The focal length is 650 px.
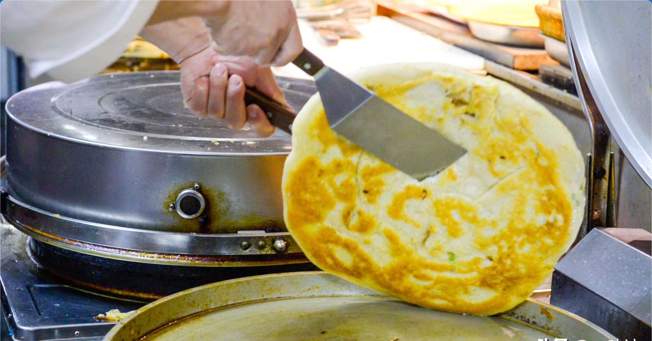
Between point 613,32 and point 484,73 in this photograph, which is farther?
point 484,73

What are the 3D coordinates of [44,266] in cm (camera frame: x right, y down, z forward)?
(-75, 26, 171)

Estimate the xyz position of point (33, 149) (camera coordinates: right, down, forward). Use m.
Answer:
(-0.72, -0.05, 1.60)

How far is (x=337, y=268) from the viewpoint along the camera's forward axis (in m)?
1.21

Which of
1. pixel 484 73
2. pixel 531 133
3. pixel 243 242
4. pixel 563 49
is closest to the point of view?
pixel 531 133

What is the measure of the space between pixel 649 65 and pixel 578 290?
1.40 feet

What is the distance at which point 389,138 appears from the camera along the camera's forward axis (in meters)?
1.12

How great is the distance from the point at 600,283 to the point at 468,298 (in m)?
0.24

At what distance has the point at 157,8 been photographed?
103 cm

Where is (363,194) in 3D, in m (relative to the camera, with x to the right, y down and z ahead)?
(0.07, 0.04, 1.17)

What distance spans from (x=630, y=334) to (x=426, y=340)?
0.34 m

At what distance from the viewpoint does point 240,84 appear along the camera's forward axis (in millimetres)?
1573

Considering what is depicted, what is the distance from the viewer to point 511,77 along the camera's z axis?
10.3 ft

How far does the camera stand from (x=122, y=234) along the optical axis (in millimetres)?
1481

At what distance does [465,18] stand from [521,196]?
2.94m

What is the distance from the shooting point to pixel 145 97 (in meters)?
2.00

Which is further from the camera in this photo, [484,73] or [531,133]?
[484,73]

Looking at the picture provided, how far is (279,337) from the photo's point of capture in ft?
3.84

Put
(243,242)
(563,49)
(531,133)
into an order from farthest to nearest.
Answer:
(563,49) → (243,242) → (531,133)

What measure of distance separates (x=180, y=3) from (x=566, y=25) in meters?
0.78

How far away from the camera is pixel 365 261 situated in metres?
1.20

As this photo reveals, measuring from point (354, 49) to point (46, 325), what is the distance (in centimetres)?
285

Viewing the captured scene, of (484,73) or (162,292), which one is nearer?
(162,292)
